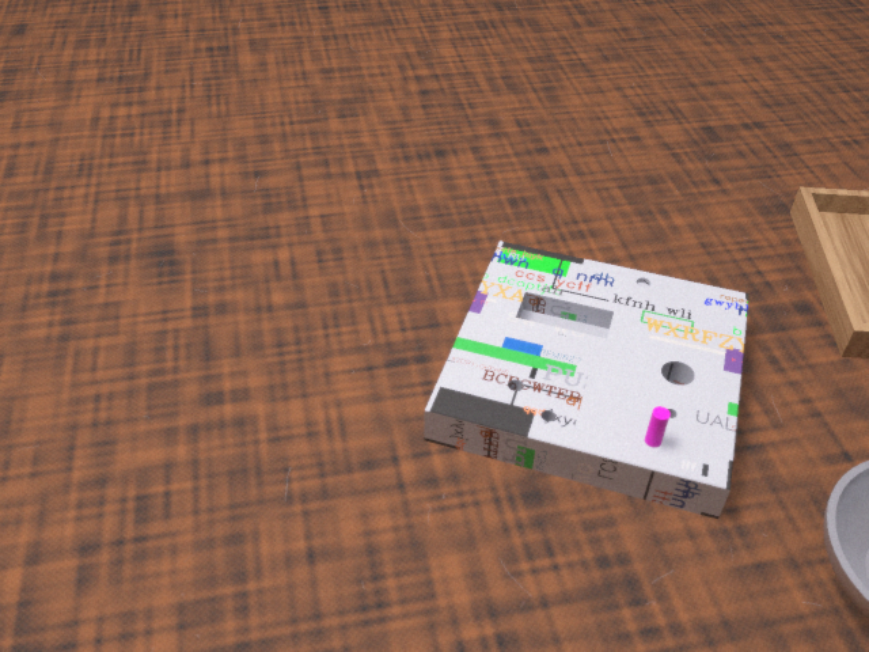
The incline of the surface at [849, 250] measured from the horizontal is 0°.
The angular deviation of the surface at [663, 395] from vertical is 90°.
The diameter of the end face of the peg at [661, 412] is 0.7 centimetres.
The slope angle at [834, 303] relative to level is 90°.
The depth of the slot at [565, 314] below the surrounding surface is 1.2 centimetres.
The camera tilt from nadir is 46°.
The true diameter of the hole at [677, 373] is 1.5 centimetres.
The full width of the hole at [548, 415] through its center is 0.6 centimetres.
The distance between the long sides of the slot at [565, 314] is 2.0 centimetres.
